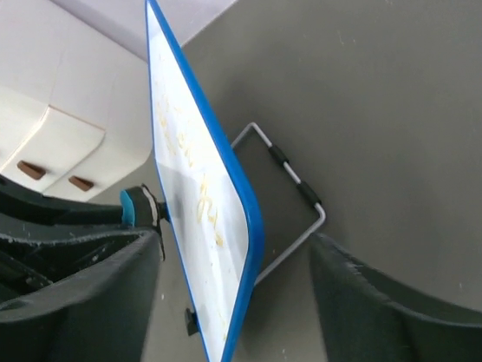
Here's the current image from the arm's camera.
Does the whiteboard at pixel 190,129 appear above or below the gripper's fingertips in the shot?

above

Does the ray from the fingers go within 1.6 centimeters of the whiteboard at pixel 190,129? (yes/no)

no

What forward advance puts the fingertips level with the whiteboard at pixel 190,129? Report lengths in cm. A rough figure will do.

approximately 9 centimeters

